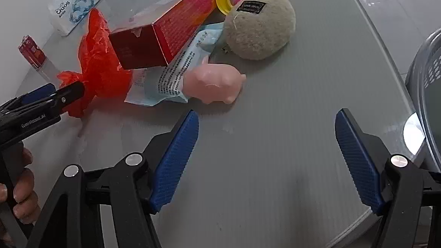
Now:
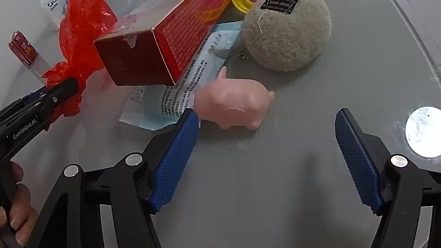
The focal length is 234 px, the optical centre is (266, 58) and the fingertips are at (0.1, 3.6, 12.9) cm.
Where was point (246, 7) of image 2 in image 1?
[228, 10]
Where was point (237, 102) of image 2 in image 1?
[214, 80]
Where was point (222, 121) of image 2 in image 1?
[204, 97]
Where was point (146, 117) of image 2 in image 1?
[146, 97]
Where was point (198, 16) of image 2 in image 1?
[188, 16]
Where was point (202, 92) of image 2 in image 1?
[188, 73]
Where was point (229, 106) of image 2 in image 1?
[208, 83]
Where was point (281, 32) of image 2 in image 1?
[250, 28]
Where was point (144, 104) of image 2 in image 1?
[145, 86]
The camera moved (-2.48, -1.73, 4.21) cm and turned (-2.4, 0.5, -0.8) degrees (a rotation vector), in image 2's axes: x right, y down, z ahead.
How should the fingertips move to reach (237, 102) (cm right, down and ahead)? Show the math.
Same point in image 1: (214, 80)
Lens distortion: small
Without the rotation = (214, 80) rotated by (2.4, -0.5, 0.8) degrees = (212, 69)
Disparity in y = 69 - 102 = -33 px
Pixels from centre = 69 - 58 = 11 px
Depth = (focal length · move down - pixels from centre · move ahead) / disparity = (234 · (-1.73) - 11 · 4.21) / (-33) = (-404.82 - 46.31) / (-33) = -451.13 / (-33) = 13.7 cm
Right of the camera = (x - centre x) · depth / focal length = (237 - 266) · 13.7 / 234 = -1.7 cm
Down from the camera = (y - centre y) · depth / focal length = (102 - 58) · 13.7 / 234 = 2.6 cm
From the fingertips = (right, down, depth) - fingertips = (-1.7, 2.6, 13.7) - (0.1, 3.6, 12.9) = (-1.8, -1.0, 0.8) cm
Between the fingers? maybe
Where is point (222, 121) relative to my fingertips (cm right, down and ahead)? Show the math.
Same point in image 1: (204, 97)
Lens distortion: small
Without the rotation = (204, 97) rotated by (2.4, -0.5, 0.8) degrees = (202, 86)
Disparity in y = 86 - 121 = -35 px
Pixels from centre = 86 - 58 = 28 px
Depth = (focal length · move down - pixels from centre · move ahead) / disparity = (234 · (-1.73) - 28 · 4.21) / (-35) = (-404.82 - 117.88) / (-35) = -522.7 / (-35) = 14.9 cm
Right of the camera = (x - centre x) · depth / focal length = (222 - 266) · 14.9 / 234 = -2.8 cm
Down from the camera = (y - centre y) · depth / focal length = (121 - 58) · 14.9 / 234 = 4.0 cm
From the fingertips = (right, down, depth) - fingertips = (-2.8, 4.0, 14.9) - (0.1, 3.6, 12.9) = (-2.9, 0.4, 2.0) cm
Between the fingers? no
